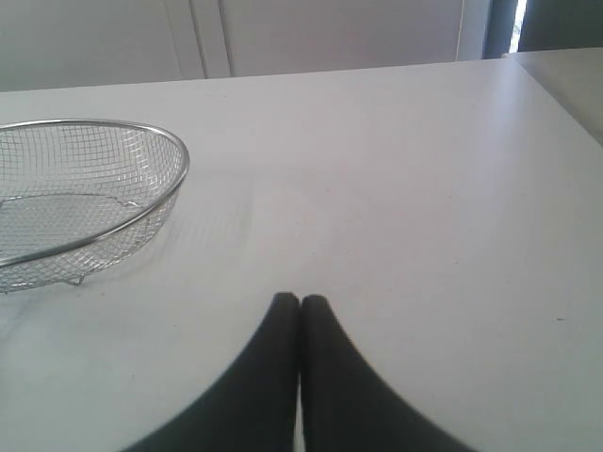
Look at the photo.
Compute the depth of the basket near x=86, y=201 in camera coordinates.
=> Close to 17.9 in.
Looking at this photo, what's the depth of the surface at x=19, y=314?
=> The camera is 13.6 in from the surface at x=19, y=314.
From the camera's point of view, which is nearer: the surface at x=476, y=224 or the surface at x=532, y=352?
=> It looks like the surface at x=532, y=352 is nearer.
